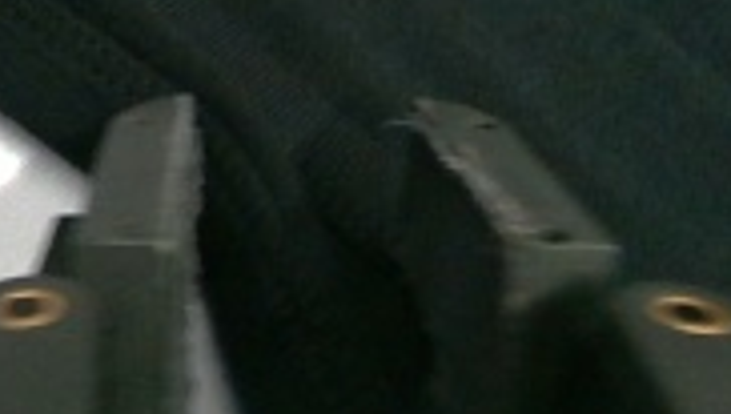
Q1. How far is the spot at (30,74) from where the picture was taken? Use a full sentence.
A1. By my estimate, the spot at (30,74) is 10.8 cm from the camera.

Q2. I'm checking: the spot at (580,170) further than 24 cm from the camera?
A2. nope

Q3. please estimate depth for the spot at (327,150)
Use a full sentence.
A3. The z-distance from the camera to the spot at (327,150) is 10.7 cm.

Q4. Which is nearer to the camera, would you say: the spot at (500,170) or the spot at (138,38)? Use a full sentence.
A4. From the camera's viewpoint, the closer of the spot at (500,170) and the spot at (138,38) is the spot at (500,170).

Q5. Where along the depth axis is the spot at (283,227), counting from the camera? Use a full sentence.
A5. The range from the camera to the spot at (283,227) is 9.9 cm.

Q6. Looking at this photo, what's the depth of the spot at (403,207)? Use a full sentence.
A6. From the lens, the spot at (403,207) is about 9.9 cm away.

